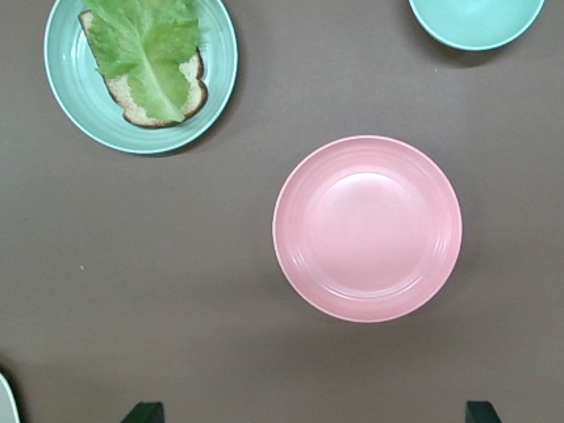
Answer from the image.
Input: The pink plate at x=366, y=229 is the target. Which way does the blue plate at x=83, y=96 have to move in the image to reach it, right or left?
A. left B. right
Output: B.
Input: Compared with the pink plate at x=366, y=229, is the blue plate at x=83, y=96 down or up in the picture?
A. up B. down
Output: A.
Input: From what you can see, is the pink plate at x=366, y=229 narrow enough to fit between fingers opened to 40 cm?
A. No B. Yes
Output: B.
